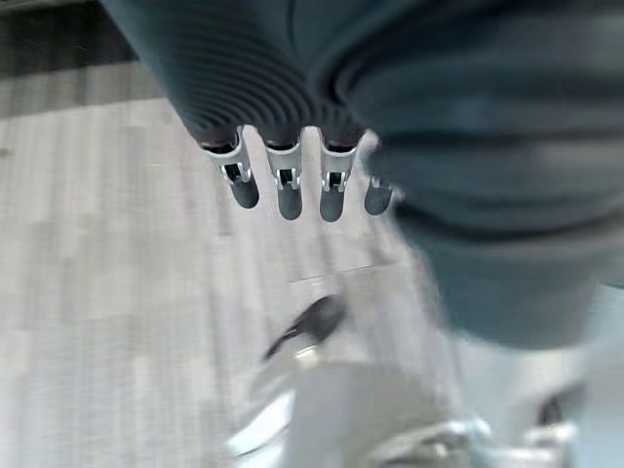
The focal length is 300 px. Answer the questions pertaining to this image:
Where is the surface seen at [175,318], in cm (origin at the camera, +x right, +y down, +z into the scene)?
(-27.4, 12.9, 58.7)

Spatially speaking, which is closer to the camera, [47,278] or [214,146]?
[214,146]

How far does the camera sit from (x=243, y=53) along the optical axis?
0.067 meters

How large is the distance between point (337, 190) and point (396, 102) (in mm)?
118

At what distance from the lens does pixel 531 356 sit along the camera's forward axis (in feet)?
0.476

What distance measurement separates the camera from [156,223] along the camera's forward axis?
622 mm

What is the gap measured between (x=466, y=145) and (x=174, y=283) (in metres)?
0.631

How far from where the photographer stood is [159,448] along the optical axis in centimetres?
52.3

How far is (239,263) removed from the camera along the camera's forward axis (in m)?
0.610

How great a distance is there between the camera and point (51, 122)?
66.9 centimetres

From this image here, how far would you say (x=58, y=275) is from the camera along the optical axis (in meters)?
0.591

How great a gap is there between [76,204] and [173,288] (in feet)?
0.896

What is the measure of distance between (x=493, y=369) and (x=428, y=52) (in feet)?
0.572

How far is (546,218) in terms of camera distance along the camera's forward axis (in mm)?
66

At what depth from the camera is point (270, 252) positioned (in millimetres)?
615

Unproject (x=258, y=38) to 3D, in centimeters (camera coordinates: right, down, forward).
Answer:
(-1.2, -4.3, 6.3)

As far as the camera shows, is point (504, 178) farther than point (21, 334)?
No

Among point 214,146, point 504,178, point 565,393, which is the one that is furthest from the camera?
point 565,393

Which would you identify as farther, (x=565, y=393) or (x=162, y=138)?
(x=162, y=138)

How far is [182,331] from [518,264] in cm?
61.1

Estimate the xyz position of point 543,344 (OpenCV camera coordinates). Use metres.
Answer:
(0.073, 0.030, 0.099)

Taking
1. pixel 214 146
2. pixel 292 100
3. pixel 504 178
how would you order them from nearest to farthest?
1. pixel 504 178
2. pixel 292 100
3. pixel 214 146

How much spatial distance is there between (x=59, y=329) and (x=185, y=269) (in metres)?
0.247
